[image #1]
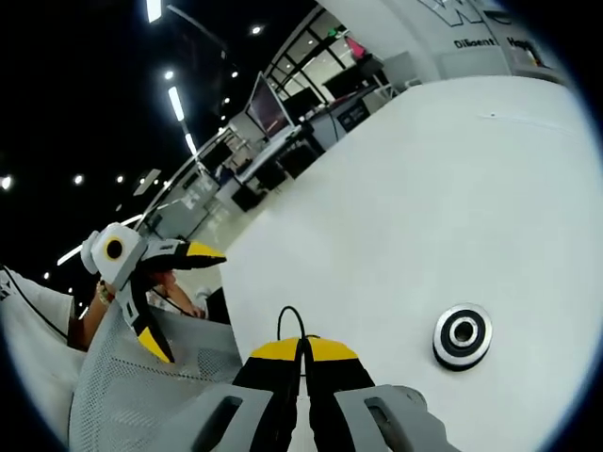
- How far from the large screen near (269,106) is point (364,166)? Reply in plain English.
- Roughly 472 mm in a straight line.
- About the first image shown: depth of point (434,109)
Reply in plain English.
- Somewhere near 345 mm.
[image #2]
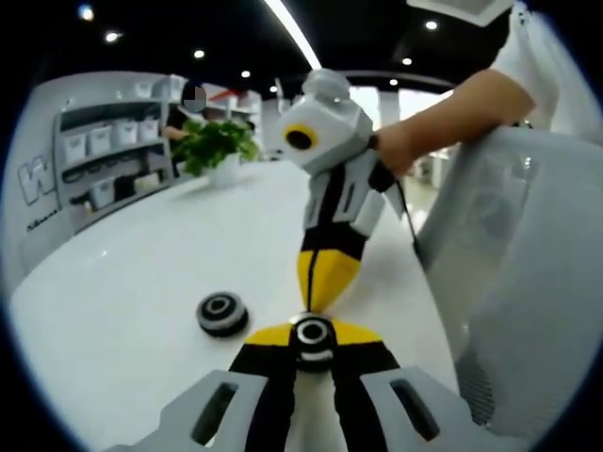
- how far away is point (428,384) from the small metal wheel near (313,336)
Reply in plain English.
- Roughly 86 mm in a straight line.
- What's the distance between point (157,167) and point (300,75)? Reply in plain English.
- 3775 mm or so.
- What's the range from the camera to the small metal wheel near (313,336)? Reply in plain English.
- It's about 121 mm away.
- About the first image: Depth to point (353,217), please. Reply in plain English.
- Around 266 mm.
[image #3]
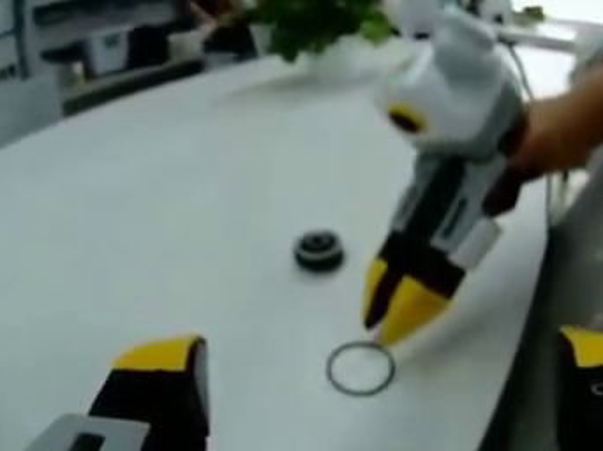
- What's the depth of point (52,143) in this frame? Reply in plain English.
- Estimated at 745 mm.
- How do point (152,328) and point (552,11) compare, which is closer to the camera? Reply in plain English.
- Closer: point (152,328)
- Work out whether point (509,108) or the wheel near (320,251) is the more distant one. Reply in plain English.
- The wheel near (320,251) is deeper.
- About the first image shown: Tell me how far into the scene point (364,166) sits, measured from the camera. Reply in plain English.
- Close to 354 mm.
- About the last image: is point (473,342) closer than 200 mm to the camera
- No
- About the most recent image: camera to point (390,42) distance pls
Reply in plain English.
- About 1600 mm from the camera.
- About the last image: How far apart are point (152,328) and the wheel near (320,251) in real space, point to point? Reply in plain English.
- Close to 156 mm.
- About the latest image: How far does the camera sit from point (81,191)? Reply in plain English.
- The camera is 508 mm from point (81,191).
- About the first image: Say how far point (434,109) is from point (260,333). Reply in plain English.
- The distance is about 608 mm.
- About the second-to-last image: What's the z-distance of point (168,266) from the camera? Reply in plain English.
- The camera is 228 mm from point (168,266).
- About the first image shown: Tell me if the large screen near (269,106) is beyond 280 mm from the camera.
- Yes
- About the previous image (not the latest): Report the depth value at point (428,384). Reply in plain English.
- It's about 46 mm away.
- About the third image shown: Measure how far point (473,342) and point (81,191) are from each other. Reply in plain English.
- About 546 mm.
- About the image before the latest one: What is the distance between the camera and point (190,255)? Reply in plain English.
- About 255 mm from the camera.
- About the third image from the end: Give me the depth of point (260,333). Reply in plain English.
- I'd say 220 mm.
